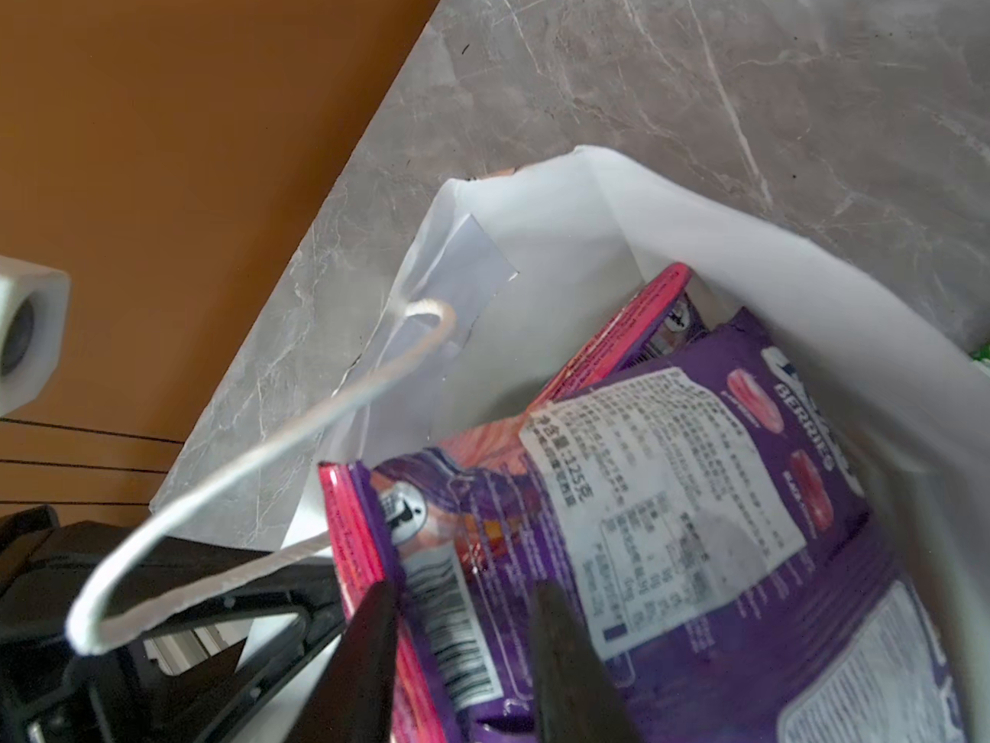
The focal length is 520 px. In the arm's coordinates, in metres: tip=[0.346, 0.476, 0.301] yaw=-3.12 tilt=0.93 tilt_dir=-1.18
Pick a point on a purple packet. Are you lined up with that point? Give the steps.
Purple packet: pixel (674, 490)
Where the gripper would land if it went straight down: (456, 606)
Offset right in the picture ≈ 0.038 m
Offset up in the picture ≈ 0.019 m
Picture right, in the arm's axes = (cos(yaw), sin(yaw)) = (cos(-3.12), sin(-3.12)) = (-1.000, -0.022)
Picture up, in the arm's axes = (-sin(yaw), cos(yaw)) = (0.022, -1.000)
Move = offset right × picture right + offset up × picture up = 0.038 × (-1.000, -0.022) + 0.019 × (0.022, -1.000) = (-0.038, -0.020) m
New position = tip + move = (0.346, 0.476) + (-0.038, -0.020) = (0.308, 0.456) m
Length of the move = √((-0.038)² + (-0.020)²) = 0.043 m
Lined up (within 0.02 m)? 0.043 ≥ 0.02, so no
